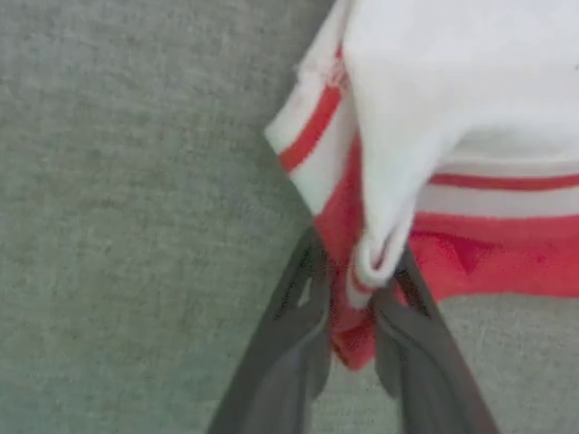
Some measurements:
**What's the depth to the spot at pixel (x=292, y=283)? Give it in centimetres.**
9 centimetres

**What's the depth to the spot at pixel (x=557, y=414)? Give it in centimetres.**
14 centimetres

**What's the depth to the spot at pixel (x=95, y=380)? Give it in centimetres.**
10 centimetres

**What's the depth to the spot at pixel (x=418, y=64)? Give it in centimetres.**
9 centimetres

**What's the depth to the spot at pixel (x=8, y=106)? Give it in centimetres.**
9 centimetres

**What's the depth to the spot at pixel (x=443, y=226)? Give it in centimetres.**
10 centimetres

